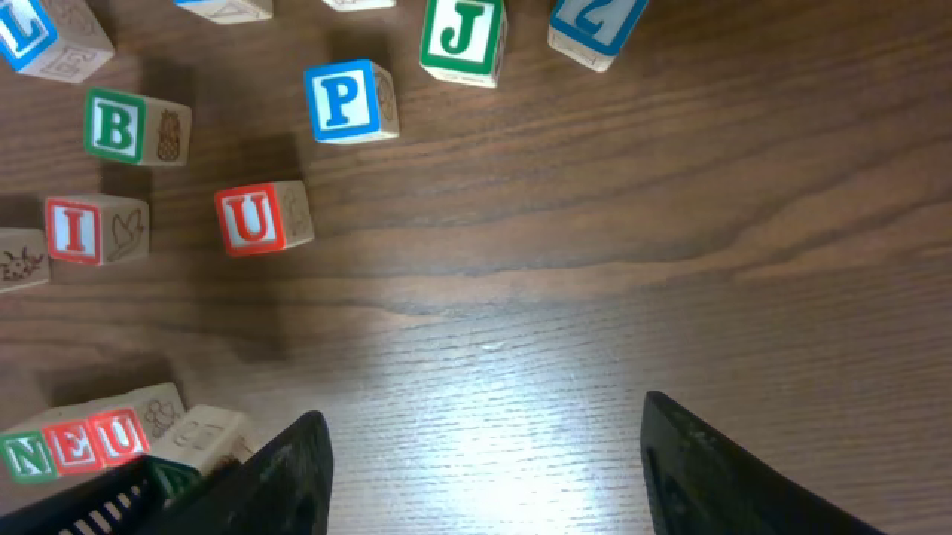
- When the pineapple drawing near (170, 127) is dragged toward the photo's centre, which side of it leads, left or right?
- right
- If only the right half of the picture were kept, would the pineapple drawing be cropped out?
- yes
- Splitting the photo into two halves along a vertical line through the gripper, is the block near (137, 125) missing from the left or right part?
- right
